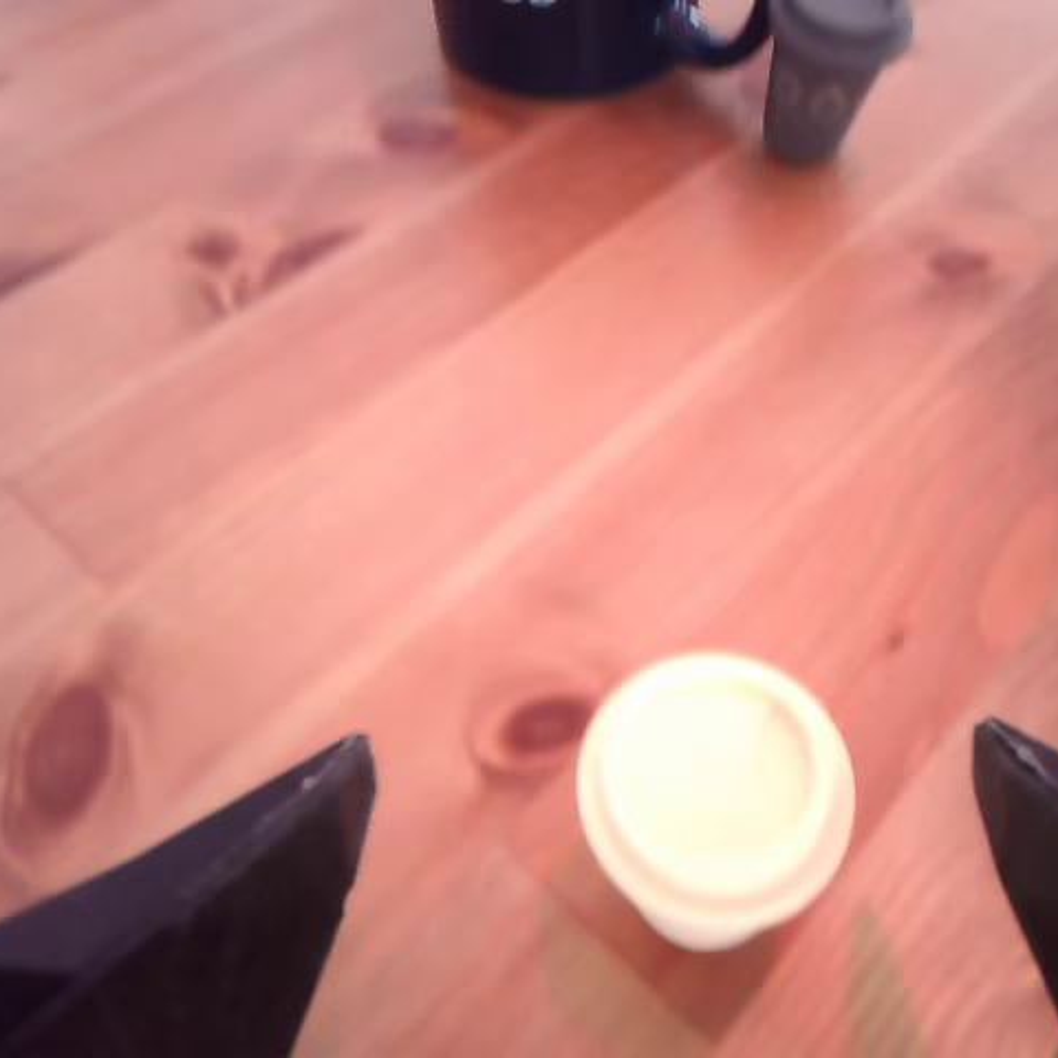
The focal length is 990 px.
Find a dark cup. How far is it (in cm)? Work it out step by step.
Location: (525, 45)
Edge pixels: (444, 48), (757, 48)
Span in pixels = 757 - 444 = 313 px
Physical span: about 9.6 cm
Distance from the camera = focal length * physical span / span in pixels = 990 * 9.6 / 313 = 30.4 cm
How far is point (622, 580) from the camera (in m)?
0.20
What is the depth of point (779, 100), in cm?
26.3
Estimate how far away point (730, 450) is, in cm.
21.8
